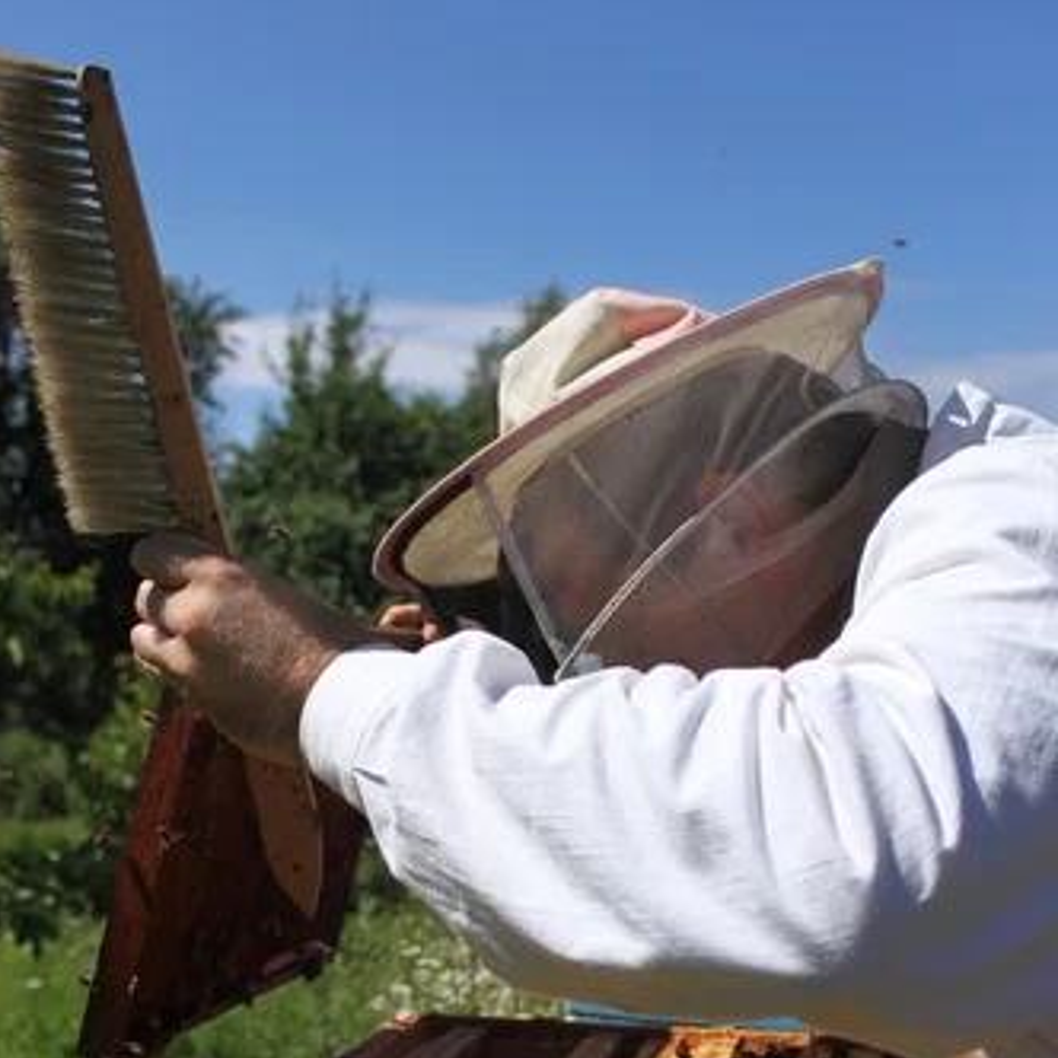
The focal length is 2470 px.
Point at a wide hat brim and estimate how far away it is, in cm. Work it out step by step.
Position in the image: (623, 390)
Endpoints: (374, 562), (877, 262)
Size in pixels = sqrt((877 - 374)^2 + (562 - 262)^2) = 586 px
Actual size ≈ 29.6 cm
Distance from the camera = focal length * actual size / size in pixels = 2470 * 29.6 / 586 = 124.8 cm
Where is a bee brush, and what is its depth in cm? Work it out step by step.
Position in the image: (113, 352)
Endpoints: (4, 52), (310, 913)
Size in pixels = sqrt((310 - 4)^2 + (913 - 52)^2) = 914 px
Actual size ≈ 44.0 cm
Distance from the camera = focal length * actual size / size in pixels = 2470 * 44.0 / 914 = 118.9 cm
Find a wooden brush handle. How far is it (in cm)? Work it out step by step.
Position in the image: (189, 457)
Endpoints: (87, 68), (310, 916)
Size in pixels = sqrt((310 - 87)^2 + (916 - 68)^2) = 877 px
Actual size ≈ 42.5 cm
Distance from the camera = focal length * actual size / size in pixels = 2470 * 42.5 / 877 = 119.7 cm
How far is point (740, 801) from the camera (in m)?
0.967
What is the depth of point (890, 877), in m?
0.955
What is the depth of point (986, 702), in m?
0.979
